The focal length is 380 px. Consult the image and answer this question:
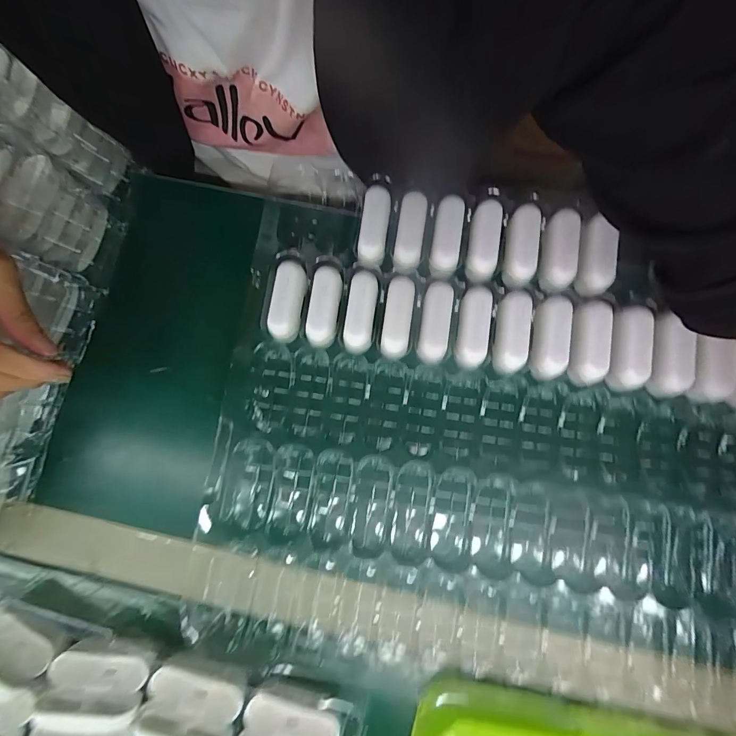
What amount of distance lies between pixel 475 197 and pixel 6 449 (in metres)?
0.413

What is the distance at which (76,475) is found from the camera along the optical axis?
324 mm

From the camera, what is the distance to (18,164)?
0.274 meters

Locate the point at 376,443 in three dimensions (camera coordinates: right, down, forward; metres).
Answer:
(0.007, 0.062, 0.316)

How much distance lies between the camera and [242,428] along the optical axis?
0.314m

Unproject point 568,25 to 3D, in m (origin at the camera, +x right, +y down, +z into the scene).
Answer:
(0.116, -0.198, 0.222)

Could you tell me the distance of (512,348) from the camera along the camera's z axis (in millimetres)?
299

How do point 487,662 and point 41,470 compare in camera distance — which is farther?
point 41,470

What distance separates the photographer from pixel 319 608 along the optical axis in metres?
0.295

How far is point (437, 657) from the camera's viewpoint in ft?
0.945

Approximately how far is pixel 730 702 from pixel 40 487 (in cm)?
54.9

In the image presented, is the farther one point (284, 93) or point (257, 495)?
point (257, 495)

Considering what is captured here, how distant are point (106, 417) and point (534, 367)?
1.190 feet

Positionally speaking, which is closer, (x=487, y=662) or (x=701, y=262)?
(x=701, y=262)

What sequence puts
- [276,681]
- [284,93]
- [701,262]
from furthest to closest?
[276,681] > [284,93] > [701,262]

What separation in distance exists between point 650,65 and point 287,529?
367mm

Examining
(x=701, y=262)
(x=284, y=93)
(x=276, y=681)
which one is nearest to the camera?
(x=701, y=262)

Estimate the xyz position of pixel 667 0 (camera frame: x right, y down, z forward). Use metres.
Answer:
(0.142, -0.174, 0.183)

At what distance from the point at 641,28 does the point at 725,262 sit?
0.126 meters

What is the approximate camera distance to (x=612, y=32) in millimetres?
207

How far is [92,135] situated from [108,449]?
0.255 metres

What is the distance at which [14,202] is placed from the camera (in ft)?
0.866

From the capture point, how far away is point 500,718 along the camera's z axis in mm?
271
